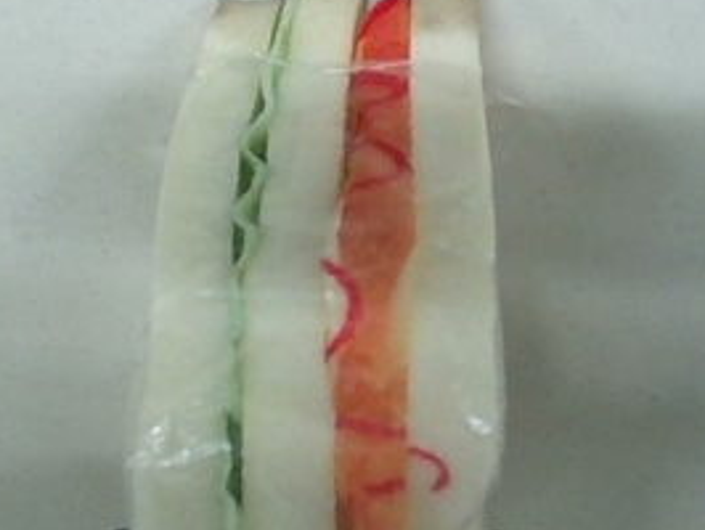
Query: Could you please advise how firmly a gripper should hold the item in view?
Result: Gently, to avoid squashing it.
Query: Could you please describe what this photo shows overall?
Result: A sandwich wrapped in clear plastic is seen up close, with three slices of white bread. One gap holds a wavy green layer, and the other holds an orange filling with thin red strands. It is set against a plain, pale grey background.
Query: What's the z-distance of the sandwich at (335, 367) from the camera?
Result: 5.4 inches
